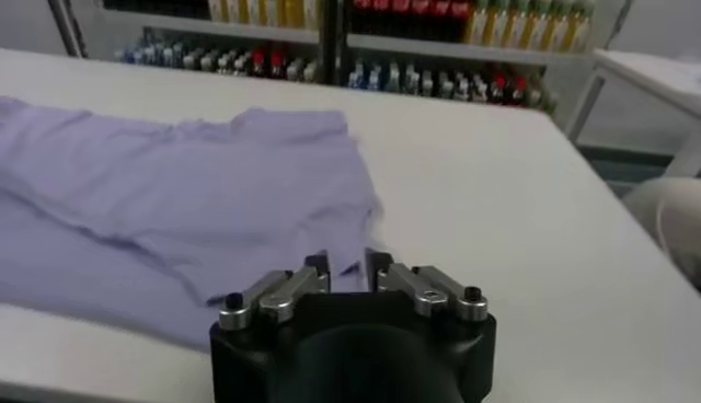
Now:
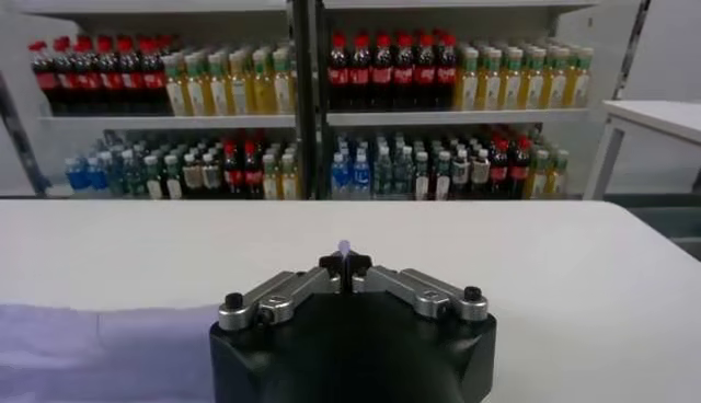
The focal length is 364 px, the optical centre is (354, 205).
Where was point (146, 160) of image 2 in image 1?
[184, 60]
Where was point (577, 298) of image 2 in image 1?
[482, 151]
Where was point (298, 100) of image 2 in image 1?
[323, 18]
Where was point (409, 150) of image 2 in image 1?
[417, 77]
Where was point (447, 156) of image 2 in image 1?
[450, 86]
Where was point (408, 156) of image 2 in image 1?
[415, 82]
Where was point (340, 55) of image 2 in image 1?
out of view
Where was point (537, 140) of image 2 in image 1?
[535, 83]
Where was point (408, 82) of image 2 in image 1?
[423, 13]
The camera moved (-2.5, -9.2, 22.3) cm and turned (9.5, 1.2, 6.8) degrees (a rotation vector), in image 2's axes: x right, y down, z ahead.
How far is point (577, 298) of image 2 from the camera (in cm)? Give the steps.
In image 1: (482, 151)
Lens distortion: small
With the camera's turn undone = (482, 151) rotated by (-9.5, -1.2, -6.8) degrees = (468, 198)
Parallax in x = 468 − 577 = -109 px
Pixels from centre = 468 − 354 = 114 px
Depth = (focal length × move right − pixels from centre × move ahead) / parallax = (364 × (-2.5) − 114 × 22.3) / (-109) = (-910 − 2542.2) / (-109) = -3452.2 / (-109) = 31.7 cm
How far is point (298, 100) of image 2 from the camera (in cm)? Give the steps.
In image 1: (323, 18)
Lens distortion: small
With the camera's turn undone = (323, 18) rotated by (-9.5, -1.2, -6.8) degrees = (300, 93)
Parallax in y = 93 − 100 = -7 px, too small to triangulate
Estimated depth ≈ 111.3 cm
